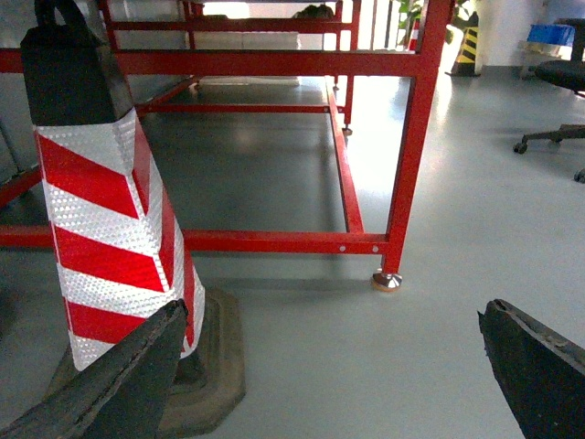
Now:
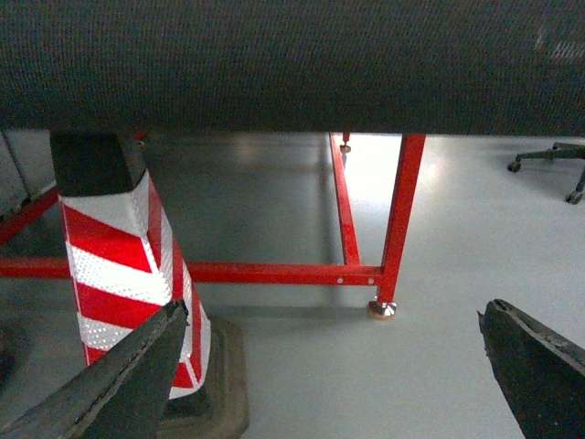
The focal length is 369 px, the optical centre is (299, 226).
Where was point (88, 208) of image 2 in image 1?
[66, 140]
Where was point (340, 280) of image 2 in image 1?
[342, 248]
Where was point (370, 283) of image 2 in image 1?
[375, 251]
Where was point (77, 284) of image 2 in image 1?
[55, 229]
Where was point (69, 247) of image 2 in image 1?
[46, 186]
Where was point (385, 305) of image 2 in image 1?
[390, 276]
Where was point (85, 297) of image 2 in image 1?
[64, 244]
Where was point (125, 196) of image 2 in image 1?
[108, 127]
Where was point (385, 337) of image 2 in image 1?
[389, 309]
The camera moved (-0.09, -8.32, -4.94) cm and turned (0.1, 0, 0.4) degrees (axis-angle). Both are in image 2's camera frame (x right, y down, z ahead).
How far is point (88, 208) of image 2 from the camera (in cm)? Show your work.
In image 1: (66, 140)
Lens distortion: small
Without the rotation = (66, 140) rotated by (-0.1, 0, -0.4) degrees = (66, 142)
Shift in y = 142 - 208 = -66 px
Pixels from centre = 142 - 226 = -84 px
Depth = (focal length * move down - pixels from centre * move ahead) / shift = (369 * (-8.32) - (-84) * (-4.94)) / (-66) = (-3070.08 - 414.96) / (-66) = -3485.04 / (-66) = 52.8 cm
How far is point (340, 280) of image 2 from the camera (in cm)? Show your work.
In image 1: (342, 248)
Lens distortion: small
Without the rotation = (342, 248) rotated by (-0.1, 0, -0.4) degrees = (342, 248)
Shift in y = 248 - 280 = -32 px
Pixels from centre = 248 - 226 = 22 px
Depth = (focal length * move down - pixels from centre * move ahead) / shift = (369 * (-8.32) - 22 * (-4.94)) / (-32) = (-3070.08 - (-108.68)) / (-32) = -2961.4 / (-32) = 92.5 cm
